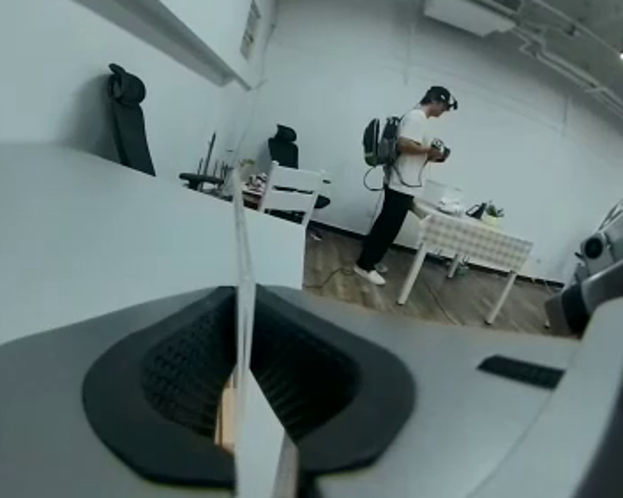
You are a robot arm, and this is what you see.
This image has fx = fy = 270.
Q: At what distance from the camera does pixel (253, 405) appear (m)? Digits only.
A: 0.23
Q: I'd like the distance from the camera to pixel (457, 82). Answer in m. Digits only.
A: 2.58
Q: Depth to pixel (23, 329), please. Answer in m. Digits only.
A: 0.17
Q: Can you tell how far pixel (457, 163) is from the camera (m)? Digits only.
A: 2.93
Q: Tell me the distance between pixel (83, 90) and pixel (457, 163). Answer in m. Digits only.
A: 3.46
